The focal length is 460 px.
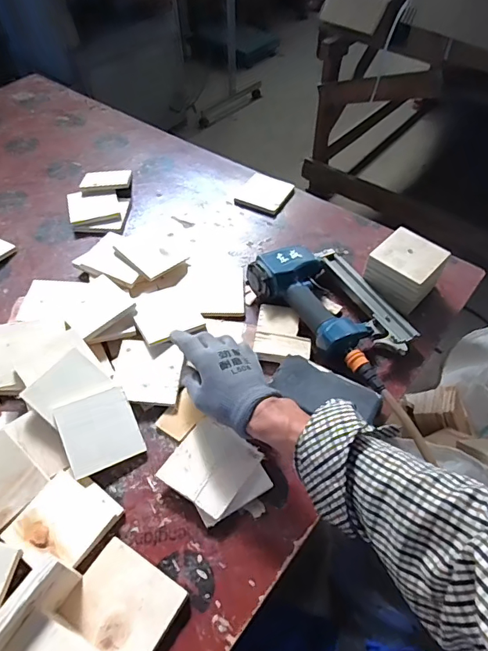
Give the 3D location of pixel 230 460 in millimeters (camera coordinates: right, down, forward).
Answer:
(-16, 162, 551)

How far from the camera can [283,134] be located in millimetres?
1728

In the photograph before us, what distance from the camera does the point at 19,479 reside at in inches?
21.06

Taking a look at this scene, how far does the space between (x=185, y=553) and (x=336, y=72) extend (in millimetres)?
1504

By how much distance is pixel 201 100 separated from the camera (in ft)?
6.61

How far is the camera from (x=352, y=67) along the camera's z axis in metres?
1.52

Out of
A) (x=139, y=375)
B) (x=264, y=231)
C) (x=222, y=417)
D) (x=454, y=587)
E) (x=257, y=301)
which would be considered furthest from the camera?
(x=264, y=231)

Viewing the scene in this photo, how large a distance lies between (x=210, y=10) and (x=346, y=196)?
93.2 centimetres

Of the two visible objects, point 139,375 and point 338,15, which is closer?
point 139,375

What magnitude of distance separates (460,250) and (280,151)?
2.423 feet

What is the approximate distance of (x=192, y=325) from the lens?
666 mm

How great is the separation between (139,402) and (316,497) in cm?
27.3

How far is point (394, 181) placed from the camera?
6.336 feet

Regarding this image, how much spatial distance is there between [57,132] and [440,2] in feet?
3.18

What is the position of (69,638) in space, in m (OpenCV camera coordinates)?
(-0.157, 0.282, 0.414)

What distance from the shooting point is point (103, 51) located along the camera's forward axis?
5.501 ft

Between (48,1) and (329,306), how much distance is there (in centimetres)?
152.2

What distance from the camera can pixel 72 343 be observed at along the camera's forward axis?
0.61 meters

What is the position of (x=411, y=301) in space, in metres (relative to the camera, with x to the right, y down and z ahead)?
(0.247, -0.035, 0.678)

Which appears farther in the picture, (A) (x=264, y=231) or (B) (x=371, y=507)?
(A) (x=264, y=231)

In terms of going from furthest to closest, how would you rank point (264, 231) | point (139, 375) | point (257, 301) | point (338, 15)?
point (338, 15) > point (264, 231) > point (257, 301) > point (139, 375)

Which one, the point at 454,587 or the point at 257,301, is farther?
the point at 257,301

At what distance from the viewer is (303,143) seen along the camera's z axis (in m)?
1.70
